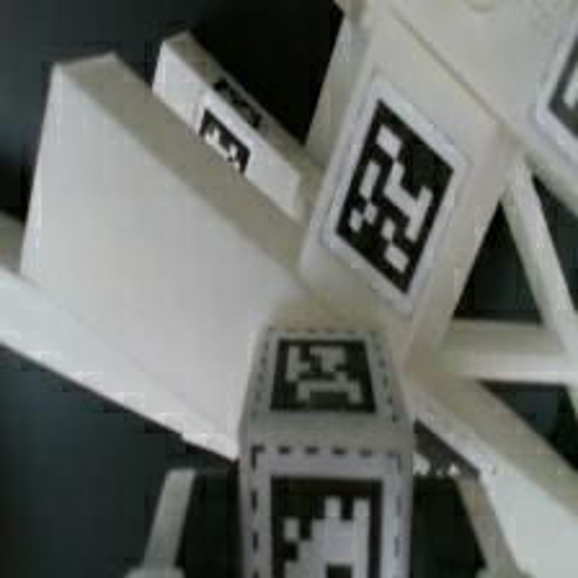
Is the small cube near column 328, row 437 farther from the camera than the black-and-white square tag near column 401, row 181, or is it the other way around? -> the black-and-white square tag
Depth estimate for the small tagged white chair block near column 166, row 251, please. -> ~9.7 cm
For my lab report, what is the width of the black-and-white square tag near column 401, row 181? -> ~2.5 cm
